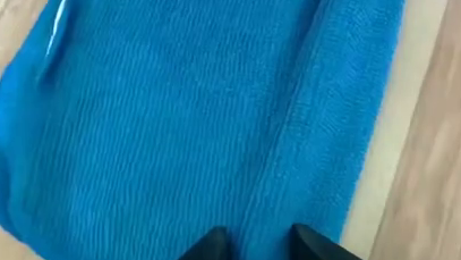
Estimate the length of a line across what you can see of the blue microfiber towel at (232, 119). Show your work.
Actual span ≈ 12.3 cm
Endpoints: (5, 71), (365, 148)
Span in the image = √((365 - 5)² + (148 - 71)²) = 368 px
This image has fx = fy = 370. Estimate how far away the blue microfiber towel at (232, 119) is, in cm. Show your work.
Distance = focal length · actual span / span in the image = 370 · 12.3 / 368 = 12.4 cm
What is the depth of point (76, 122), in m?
0.12
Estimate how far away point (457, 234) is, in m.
0.11
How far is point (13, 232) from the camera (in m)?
0.12
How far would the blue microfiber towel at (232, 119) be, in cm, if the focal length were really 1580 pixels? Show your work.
Distance = focal length · actual span / span in the image = 1580 · 12.3 / 368 = 52.8 cm
